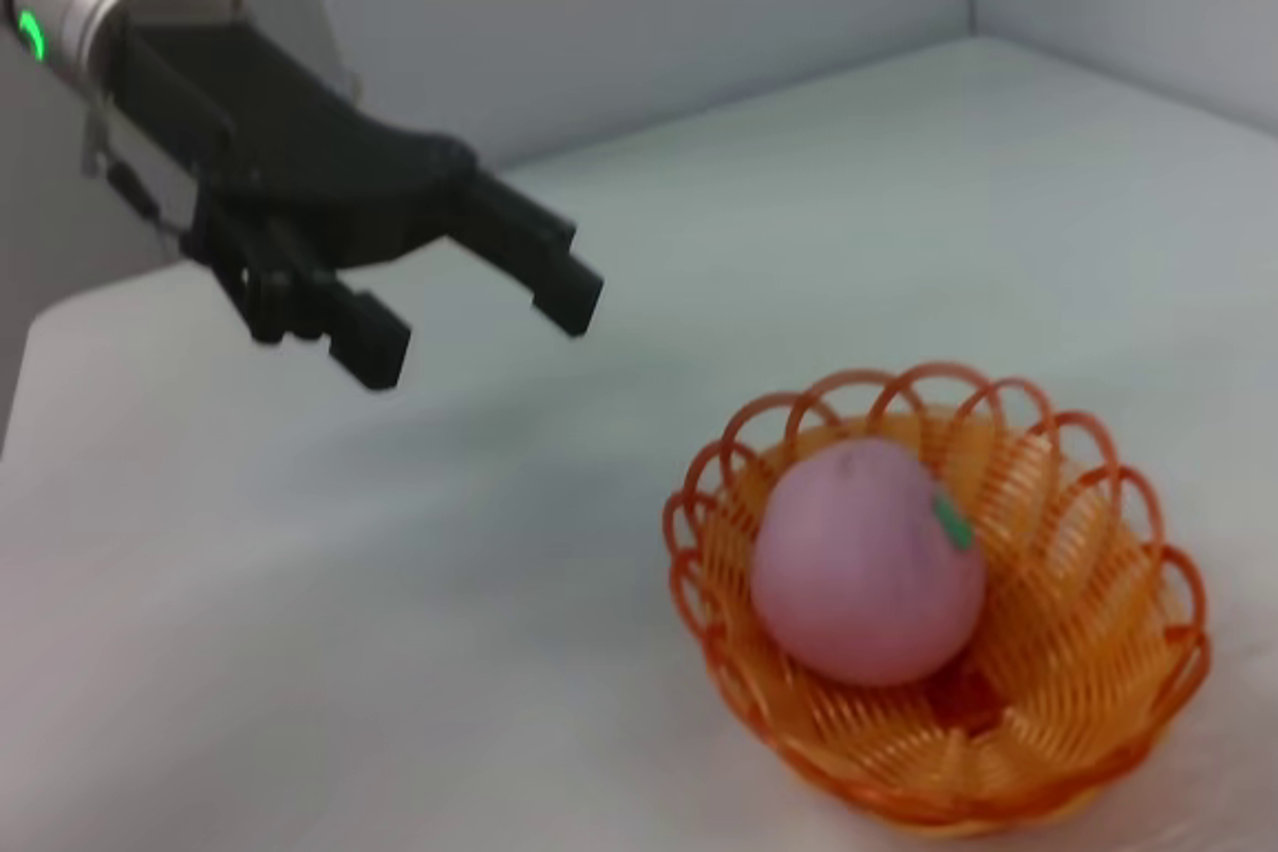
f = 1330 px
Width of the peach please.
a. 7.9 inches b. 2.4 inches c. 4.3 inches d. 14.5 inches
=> b.
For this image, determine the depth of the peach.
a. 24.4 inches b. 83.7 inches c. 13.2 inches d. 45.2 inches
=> c.
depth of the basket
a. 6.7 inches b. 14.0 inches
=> b.
